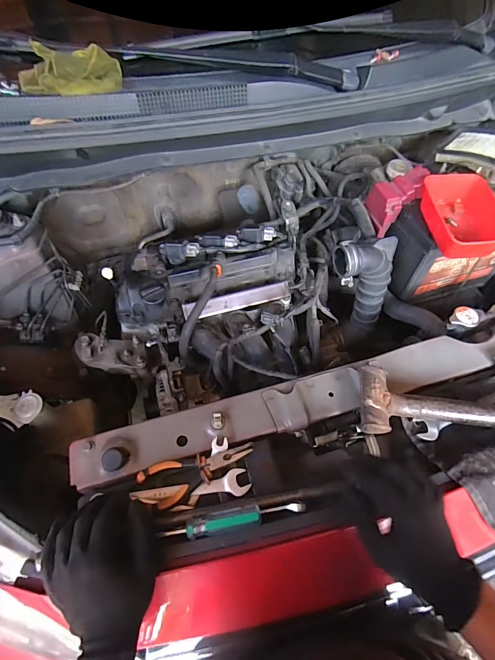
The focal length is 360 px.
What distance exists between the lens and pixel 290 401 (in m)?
0.53

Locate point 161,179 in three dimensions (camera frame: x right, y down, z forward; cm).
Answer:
(-20.7, -36.2, 86.6)

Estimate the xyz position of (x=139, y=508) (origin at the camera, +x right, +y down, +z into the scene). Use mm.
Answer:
(-127, 210, 420)

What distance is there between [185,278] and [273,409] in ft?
1.10

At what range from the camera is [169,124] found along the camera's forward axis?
625 mm

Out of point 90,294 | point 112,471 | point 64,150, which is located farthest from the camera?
point 90,294

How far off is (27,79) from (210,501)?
0.76 m

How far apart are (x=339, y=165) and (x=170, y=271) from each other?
21.84 inches

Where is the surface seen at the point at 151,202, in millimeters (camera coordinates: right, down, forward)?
(-243, -321, 906)

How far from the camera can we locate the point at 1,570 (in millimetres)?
430

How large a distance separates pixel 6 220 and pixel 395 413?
2.573 ft

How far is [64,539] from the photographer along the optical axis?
390 millimetres

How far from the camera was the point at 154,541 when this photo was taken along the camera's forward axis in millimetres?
408

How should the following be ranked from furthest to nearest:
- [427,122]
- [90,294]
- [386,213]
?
[90,294]
[427,122]
[386,213]

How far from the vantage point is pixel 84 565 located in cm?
35.5

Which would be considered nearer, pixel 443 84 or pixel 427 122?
pixel 443 84

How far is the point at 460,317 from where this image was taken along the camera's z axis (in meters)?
0.63

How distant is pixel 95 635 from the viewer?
0.35 m

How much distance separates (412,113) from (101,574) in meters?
0.97

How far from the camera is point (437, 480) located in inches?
18.51

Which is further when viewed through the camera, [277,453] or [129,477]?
[277,453]

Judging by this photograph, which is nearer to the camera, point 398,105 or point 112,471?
point 112,471

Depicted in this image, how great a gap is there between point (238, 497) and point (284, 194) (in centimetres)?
68.4
